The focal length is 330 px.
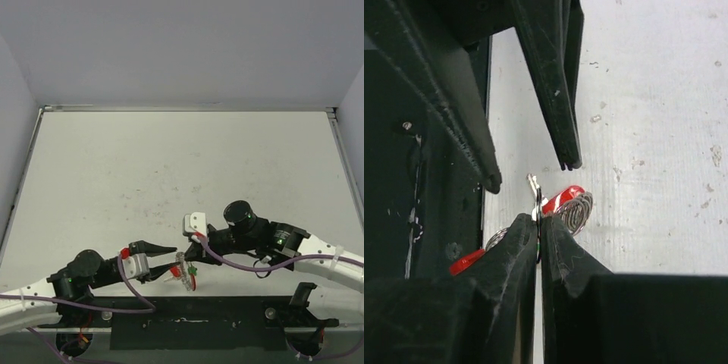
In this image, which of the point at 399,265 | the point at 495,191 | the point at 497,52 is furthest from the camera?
the point at 497,52

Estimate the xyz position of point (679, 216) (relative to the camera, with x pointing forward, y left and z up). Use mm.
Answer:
(309, -125, -32)

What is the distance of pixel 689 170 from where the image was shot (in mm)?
319

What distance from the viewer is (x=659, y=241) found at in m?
0.304

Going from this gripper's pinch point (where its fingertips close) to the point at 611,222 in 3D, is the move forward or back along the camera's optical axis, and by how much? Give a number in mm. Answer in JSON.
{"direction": "forward", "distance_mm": 159}

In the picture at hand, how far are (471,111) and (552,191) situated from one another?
192 mm

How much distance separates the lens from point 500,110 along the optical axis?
0.334m

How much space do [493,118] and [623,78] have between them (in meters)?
0.140

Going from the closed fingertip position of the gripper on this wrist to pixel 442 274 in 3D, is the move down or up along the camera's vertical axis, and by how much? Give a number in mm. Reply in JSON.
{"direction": "down", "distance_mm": 66}

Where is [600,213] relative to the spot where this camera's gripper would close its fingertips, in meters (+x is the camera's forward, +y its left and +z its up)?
(0.161, -0.054, -0.012)

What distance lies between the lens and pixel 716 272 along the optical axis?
11.73 inches

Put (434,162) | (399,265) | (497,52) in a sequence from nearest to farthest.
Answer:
(399,265) → (434,162) → (497,52)

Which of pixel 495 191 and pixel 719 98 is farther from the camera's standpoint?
pixel 719 98

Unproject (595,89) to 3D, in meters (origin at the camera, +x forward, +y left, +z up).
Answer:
(0.338, -0.051, 0.095)

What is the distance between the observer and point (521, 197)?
1.032ft

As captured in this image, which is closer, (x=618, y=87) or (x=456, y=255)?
(x=456, y=255)

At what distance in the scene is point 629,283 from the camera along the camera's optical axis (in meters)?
0.034

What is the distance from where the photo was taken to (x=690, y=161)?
1.052ft

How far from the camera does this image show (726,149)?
1.061 feet

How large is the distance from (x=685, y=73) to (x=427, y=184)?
285 mm

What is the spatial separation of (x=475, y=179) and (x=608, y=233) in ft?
0.446

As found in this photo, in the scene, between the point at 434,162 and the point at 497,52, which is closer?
the point at 434,162

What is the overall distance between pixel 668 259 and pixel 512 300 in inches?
10.45

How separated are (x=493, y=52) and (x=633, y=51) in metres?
0.149

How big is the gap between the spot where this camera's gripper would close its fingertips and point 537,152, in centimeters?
18.1

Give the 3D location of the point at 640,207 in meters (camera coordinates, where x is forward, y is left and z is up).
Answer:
(0.311, -0.089, -0.024)

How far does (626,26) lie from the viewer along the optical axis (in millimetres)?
355
